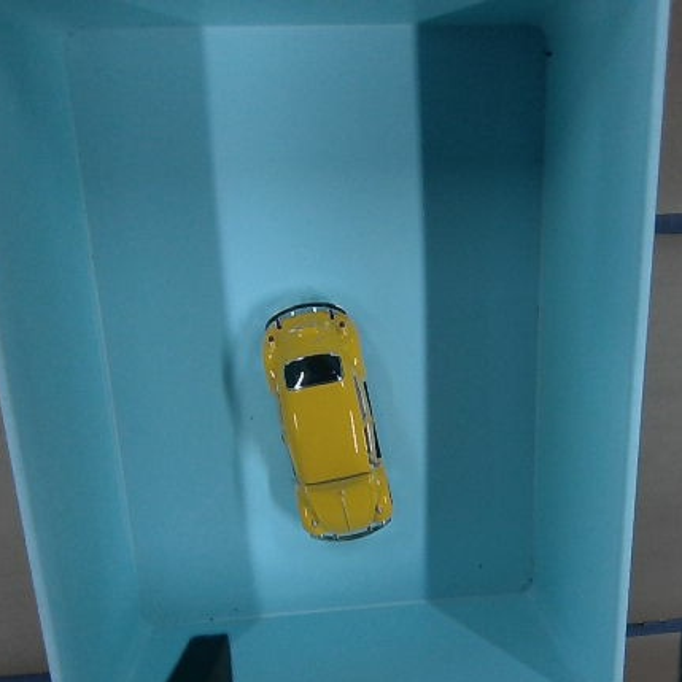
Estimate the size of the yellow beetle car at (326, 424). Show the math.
True span ≈ 12.3 cm
Opposite edges: (302, 304), (349, 539)
Span in the image = √((349 − 302)² + (539 − 304)²) = 240 px
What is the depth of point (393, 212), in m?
0.359
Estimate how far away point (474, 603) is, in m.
0.419
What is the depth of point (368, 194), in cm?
35.6
